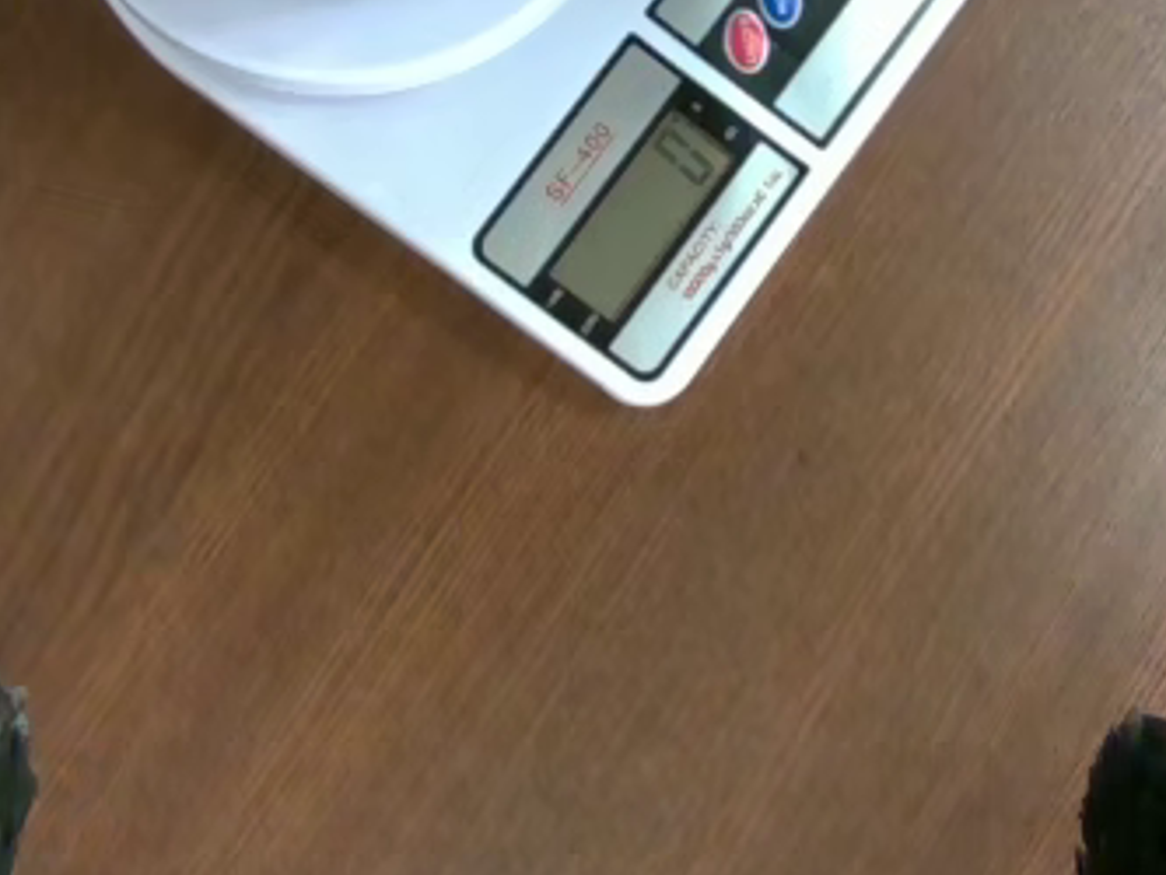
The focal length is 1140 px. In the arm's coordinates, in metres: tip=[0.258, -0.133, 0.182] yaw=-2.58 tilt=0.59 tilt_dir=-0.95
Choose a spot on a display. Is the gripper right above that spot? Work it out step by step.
Display: pixel (670, 176)
Where the gripper would land: (600, 600)
Offset right in the picture: about 0.017 m
Offset up in the picture: about 0.104 m
Picture right, in the arm's axes = (cos(yaw), sin(yaw)) = (cos(-2.58), sin(-2.58)) = (-0.846, -0.533)
Picture up, in the arm's axes = (-sin(yaw), cos(yaw)) = (0.533, -0.846)
Move = offset right * picture right + offset up * picture up = 0.017 * (-0.846, -0.533) + 0.104 * (0.533, -0.846) = (0.041, -0.097) m
Target = tip + move = (0.258, -0.133) + (0.041, -0.097) = (0.299, -0.230) m
Length of the move = sqrt(0.041^2 + (-0.097)^2) = 0.105 m
Lined up (within 0.02 m)? 0.105 >= 0.02, so no
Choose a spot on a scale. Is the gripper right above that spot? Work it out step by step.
Scale: pixel (586, 103)
Where the gripper would land: (600, 600)
Offset right in the picture: about -0.004 m
Offset up in the picture: about 0.121 m
Picture right, in the arm's axes = (cos(yaw), sin(yaw)) = (cos(-2.58), sin(-2.58)) = (-0.846, -0.533)
Picture up, in the arm's axes = (-sin(yaw), cos(yaw)) = (0.533, -0.846)
Move = offset right * picture right + offset up * picture up = -0.004 * (-0.846, -0.533) + 0.121 * (0.533, -0.846) = (0.068, -0.100) m
Target = tip + move = (0.258, -0.133) + (0.068, -0.100) = (0.326, -0.233) m
Length of the move = sqrt(0.068^2 + (-0.100)^2) = 0.121 m
Lined up (within 0.02 m)? 0.121 >= 0.02, so no
